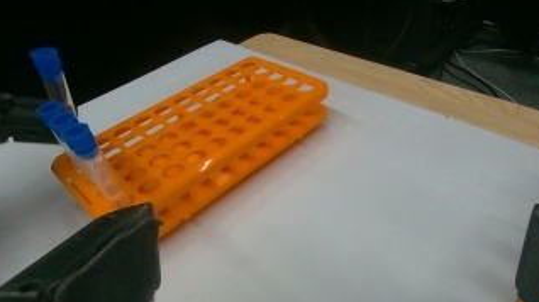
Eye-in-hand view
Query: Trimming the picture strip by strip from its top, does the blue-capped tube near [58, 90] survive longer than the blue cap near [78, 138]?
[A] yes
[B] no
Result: [B] no
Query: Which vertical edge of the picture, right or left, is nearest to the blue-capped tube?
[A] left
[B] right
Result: [A] left
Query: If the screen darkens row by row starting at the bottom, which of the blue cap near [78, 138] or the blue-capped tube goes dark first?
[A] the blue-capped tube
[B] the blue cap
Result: [B] the blue cap
